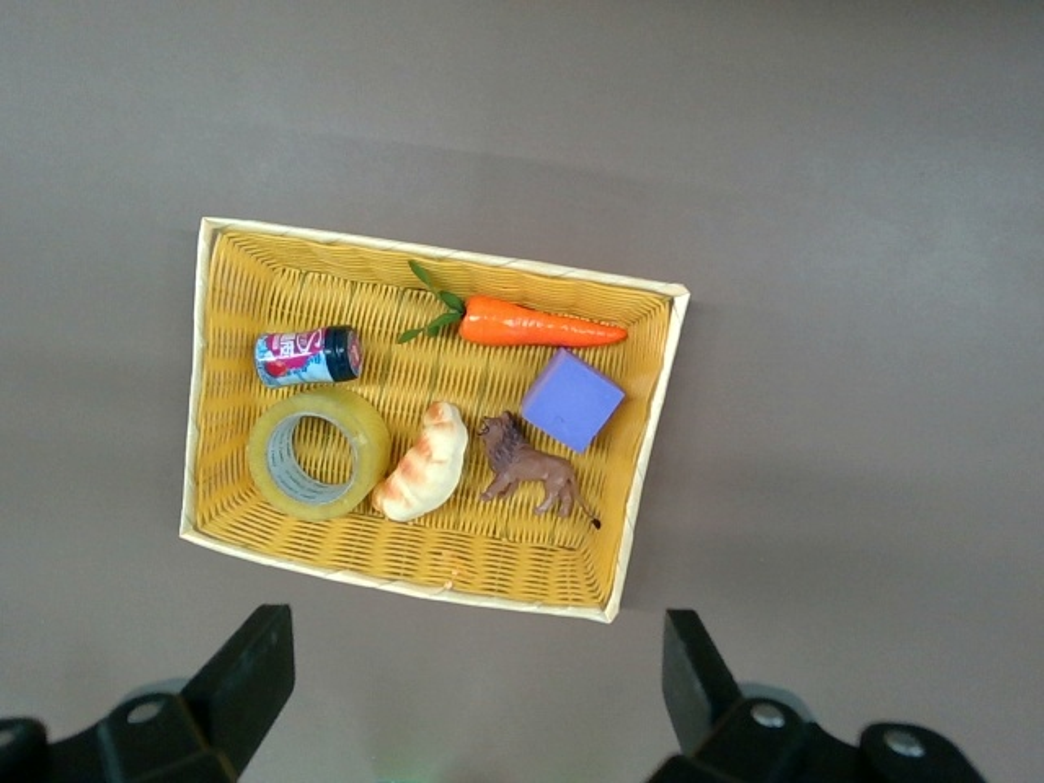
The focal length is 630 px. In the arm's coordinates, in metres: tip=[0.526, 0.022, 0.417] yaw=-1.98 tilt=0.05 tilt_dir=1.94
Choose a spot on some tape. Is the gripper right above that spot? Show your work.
Tape: at (287, 488)
Spot straight below the gripper: (525, 394)
Gap right in the image ≈ -0.209 m
Gap up in the image ≈ -0.080 m
Image right, in the arm's axes = (cos(yaw), sin(yaw)) = (cos(-1.98), sin(-1.98)) = (-0.398, -0.917)
Image up, in the arm's axes = (-sin(yaw), cos(yaw)) = (0.917, -0.398)
Move = gap right × image right + gap up × image up = -0.209 × (-0.398, -0.917) + (-0.080) × (0.917, -0.398) = (0.010, 0.223) m
Goal = tip + move = (0.526, 0.022) + (0.010, 0.223) = (0.536, 0.245) m
Length of the move = √(0.010² + 0.223²) = 0.223 m
Lined up (within 0.02 m)? 0.223 ≥ 0.02, so no
